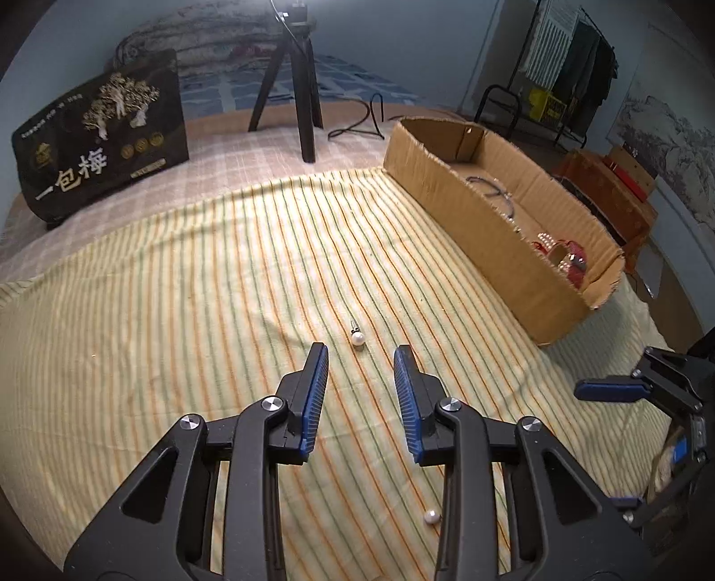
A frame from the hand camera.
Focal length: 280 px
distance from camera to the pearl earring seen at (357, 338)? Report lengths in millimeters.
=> About 166 mm
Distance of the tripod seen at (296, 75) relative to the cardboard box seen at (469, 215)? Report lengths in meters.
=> About 0.244 m
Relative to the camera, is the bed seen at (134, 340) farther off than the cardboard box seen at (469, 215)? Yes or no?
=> No
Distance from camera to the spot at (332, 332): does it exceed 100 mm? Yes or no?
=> Yes
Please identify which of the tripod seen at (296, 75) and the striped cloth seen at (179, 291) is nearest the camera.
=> The striped cloth
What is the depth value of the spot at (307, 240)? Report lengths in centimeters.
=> About 21.1 cm
